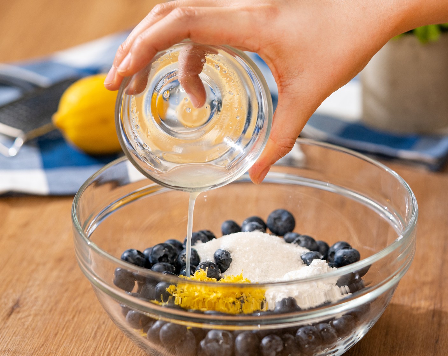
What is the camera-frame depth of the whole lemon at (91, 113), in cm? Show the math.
Opposite edges: (94, 75), (93, 153)
True size across the view ≈ 5.3 cm
Size in the image = √((94 - 93)² + (153 - 75)²) = 78 px
Focal length ≈ 1440 px
Distance = focal length · true size / size in the image = 1440 · 5.3 / 78 = 97.8 cm
